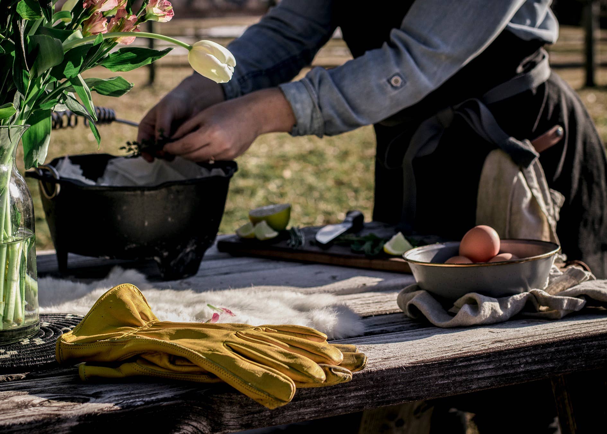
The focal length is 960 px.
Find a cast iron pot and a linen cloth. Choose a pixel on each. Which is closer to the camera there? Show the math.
Cast iron pot: at (133, 216), depth ≈ 112.1 cm
Linen cloth: at (505, 308), depth ≈ 96.7 cm
Compare the depths: 96.7 < 112.1
Closer: linen cloth
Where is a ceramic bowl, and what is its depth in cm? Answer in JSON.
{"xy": [483, 271], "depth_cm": 98.0}
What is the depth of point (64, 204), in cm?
113.2
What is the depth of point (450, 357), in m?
0.892
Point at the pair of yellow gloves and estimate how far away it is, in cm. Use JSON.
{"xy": [204, 349], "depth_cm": 83.3}
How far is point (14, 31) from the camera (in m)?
0.821
